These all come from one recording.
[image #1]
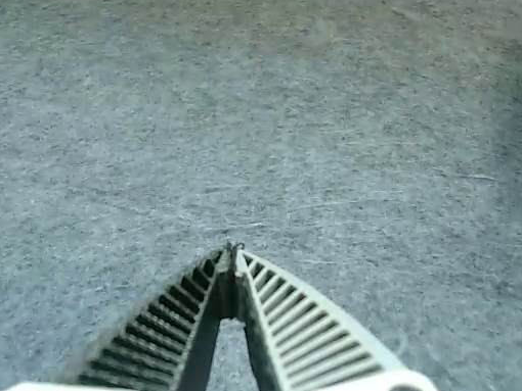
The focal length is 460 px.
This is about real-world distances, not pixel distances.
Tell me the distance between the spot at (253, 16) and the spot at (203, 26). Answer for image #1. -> 0.040 m
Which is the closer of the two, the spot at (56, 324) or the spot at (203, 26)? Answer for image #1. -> the spot at (56, 324)
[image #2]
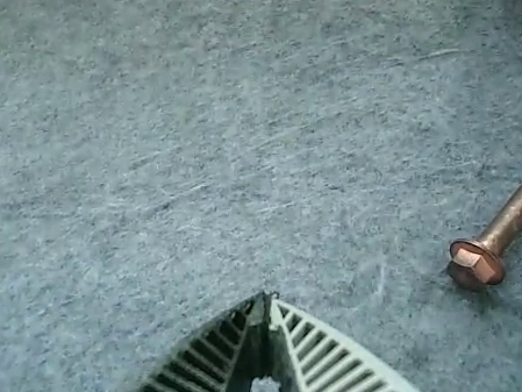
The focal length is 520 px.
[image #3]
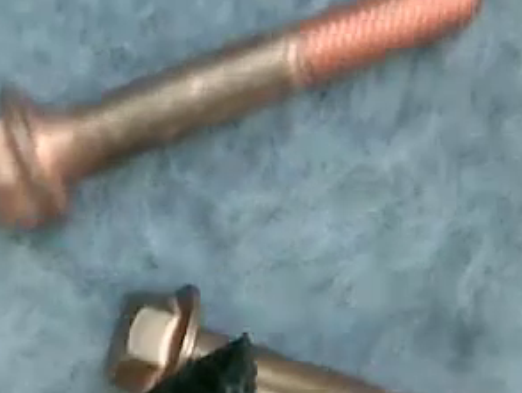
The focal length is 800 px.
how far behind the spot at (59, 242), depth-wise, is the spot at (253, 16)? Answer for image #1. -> 0.123 m
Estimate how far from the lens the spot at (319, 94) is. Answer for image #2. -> 0.243 m
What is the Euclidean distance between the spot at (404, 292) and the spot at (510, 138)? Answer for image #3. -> 0.031 m
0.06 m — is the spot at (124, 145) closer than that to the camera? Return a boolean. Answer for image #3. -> false
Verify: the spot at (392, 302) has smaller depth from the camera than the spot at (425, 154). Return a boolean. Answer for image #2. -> true
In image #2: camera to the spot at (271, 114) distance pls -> 0.242 m
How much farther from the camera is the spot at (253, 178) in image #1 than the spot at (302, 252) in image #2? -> 0.049 m
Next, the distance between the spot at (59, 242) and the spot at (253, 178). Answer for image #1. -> 0.102 m
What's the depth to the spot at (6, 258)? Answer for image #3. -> 0.125 m
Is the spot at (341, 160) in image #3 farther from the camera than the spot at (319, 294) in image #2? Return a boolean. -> false
